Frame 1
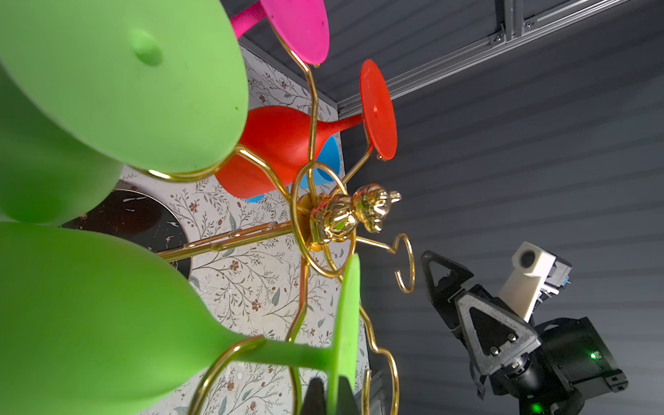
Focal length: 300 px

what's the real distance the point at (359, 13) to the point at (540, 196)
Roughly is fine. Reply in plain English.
Just about 21 inches.
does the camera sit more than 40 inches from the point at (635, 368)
No
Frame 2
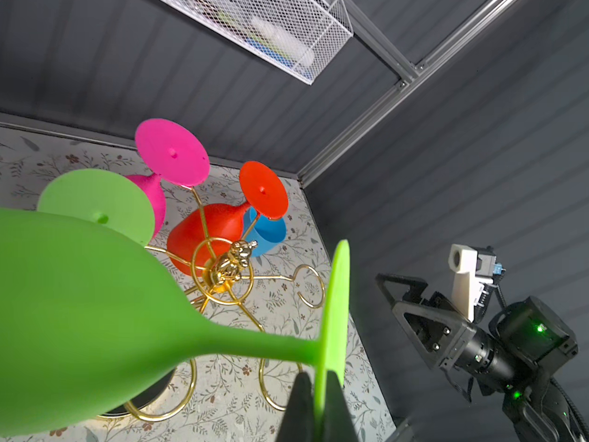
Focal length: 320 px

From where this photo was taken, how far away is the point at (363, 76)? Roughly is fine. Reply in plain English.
Estimated at 31 inches.
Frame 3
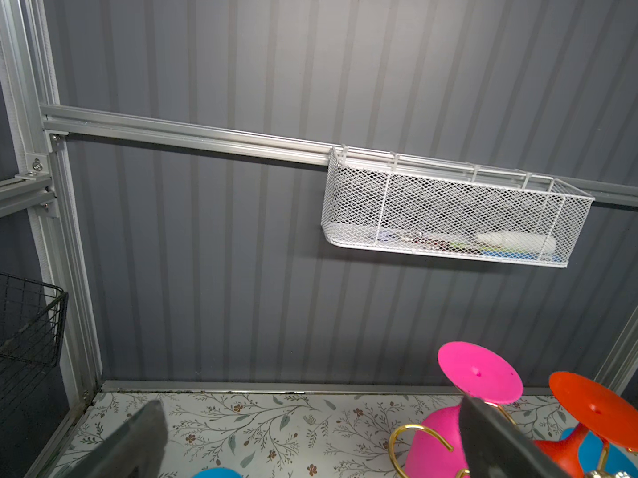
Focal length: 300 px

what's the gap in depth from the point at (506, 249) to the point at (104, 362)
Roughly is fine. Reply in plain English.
The point at (104, 362) sits 4 inches further back.
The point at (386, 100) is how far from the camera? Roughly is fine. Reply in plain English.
Somewhere near 19 inches.
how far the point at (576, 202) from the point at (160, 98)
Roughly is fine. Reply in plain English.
Looks like 25 inches.
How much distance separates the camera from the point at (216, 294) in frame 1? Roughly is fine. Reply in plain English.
Around 17 inches.
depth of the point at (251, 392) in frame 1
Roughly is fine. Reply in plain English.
The point at (251, 392) in frame 1 sits about 18 inches away.
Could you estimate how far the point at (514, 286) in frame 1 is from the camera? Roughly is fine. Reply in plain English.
Maybe 14 inches.
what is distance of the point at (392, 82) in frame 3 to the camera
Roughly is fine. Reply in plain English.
It's about 19 inches away.
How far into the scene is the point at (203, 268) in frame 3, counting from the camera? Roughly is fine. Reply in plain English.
Somewhere near 22 inches.
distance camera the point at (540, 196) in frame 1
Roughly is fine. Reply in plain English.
Around 26 inches.
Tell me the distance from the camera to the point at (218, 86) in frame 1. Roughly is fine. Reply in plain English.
About 4 inches.
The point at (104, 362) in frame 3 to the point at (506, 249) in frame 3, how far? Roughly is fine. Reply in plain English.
It's about 31 inches.
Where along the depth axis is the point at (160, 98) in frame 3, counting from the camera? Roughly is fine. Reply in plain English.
Estimated at 18 inches.
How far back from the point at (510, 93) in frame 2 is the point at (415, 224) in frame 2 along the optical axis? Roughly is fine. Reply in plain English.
6 inches farther.
